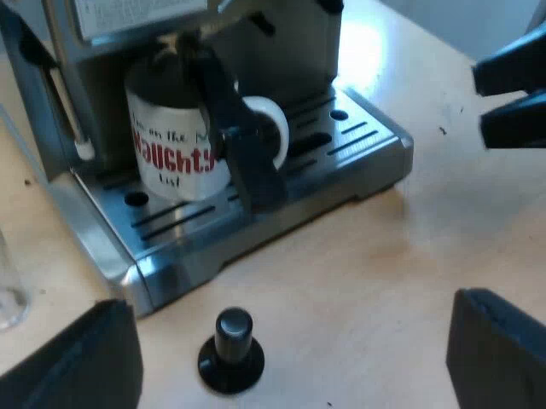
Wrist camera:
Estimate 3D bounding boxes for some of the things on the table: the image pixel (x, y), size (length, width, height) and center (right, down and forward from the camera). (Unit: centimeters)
black coffee tamper: [231, 360], [4.8, 3.6, 6.7], [-2.8, 10.3, 36.4] cm

